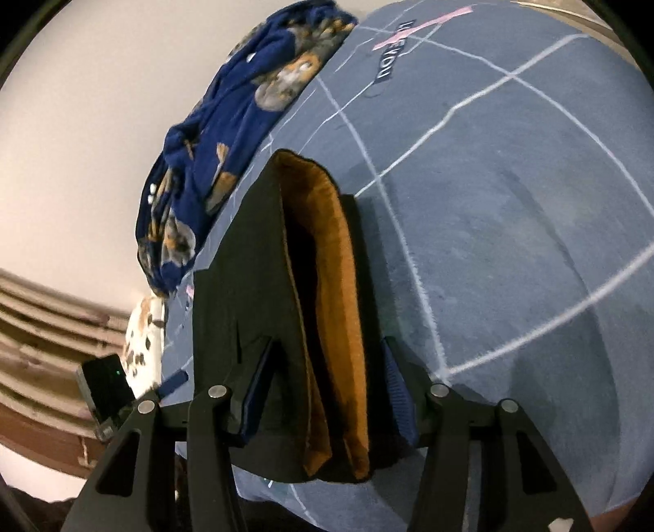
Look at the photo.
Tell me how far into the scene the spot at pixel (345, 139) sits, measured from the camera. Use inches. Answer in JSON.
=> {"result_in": 7.6}
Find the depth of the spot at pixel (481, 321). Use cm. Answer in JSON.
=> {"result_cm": 8.7}
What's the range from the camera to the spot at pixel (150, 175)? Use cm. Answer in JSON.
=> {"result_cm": 48.7}
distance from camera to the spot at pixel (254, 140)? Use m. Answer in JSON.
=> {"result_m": 0.371}
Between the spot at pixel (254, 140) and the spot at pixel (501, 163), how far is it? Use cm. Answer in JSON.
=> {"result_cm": 39.0}
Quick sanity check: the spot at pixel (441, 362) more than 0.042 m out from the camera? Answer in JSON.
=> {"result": true}
